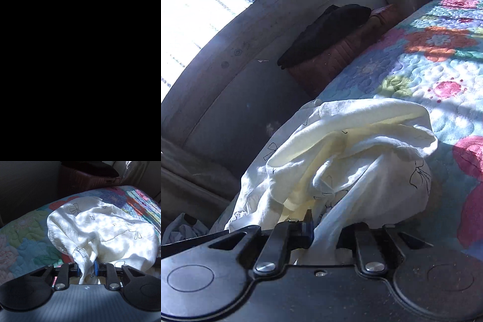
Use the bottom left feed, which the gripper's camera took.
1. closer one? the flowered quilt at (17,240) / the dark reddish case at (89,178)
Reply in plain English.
Out of the flowered quilt at (17,240) and the dark reddish case at (89,178), closest to the camera is the flowered quilt.
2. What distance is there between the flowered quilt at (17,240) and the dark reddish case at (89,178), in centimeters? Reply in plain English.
A string stretched from the flowered quilt at (17,240) to the dark reddish case at (89,178) would measure 39.4 centimeters.
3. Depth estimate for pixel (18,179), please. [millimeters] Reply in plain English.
The depth of pixel (18,179) is 317 millimeters.
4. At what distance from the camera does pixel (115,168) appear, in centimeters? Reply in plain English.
In camera coordinates, pixel (115,168) has a depth of 73.5 centimeters.
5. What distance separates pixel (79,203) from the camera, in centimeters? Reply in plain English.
From the lens, pixel (79,203) is about 23.0 centimeters away.
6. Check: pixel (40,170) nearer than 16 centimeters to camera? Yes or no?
no
